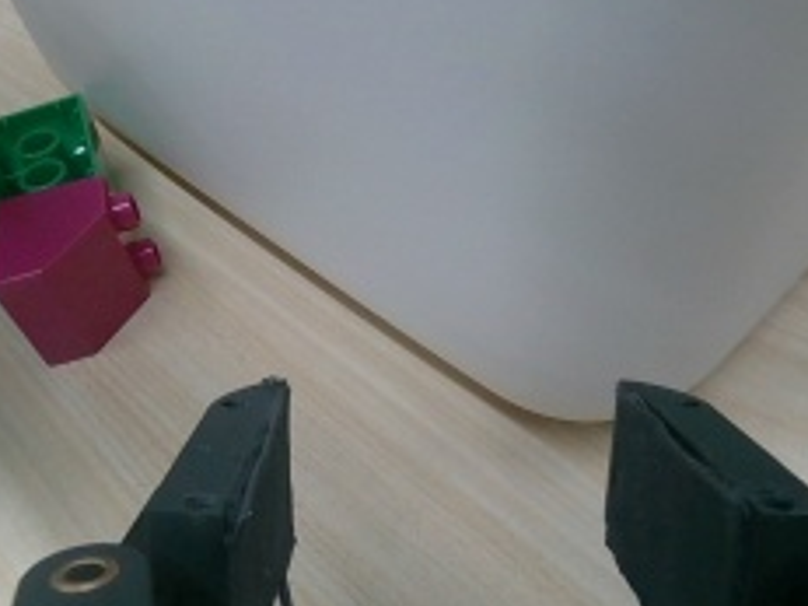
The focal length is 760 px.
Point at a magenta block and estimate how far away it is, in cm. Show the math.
Position in the image: (71, 274)
Edges: (40, 195), (107, 341)
Apparent size = √((107 − 40)² + (341 − 195)²) = 161 px
Physical size ≈ 4.0 cm
Depth = focal length × physical size ÷ apparent size = 760 × 4.0 ÷ 161 = 18.9 cm
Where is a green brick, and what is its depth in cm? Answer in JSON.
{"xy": [40, 141], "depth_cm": 22.6}
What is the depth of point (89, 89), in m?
0.231
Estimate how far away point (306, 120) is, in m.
0.146
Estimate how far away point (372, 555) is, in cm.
16.1
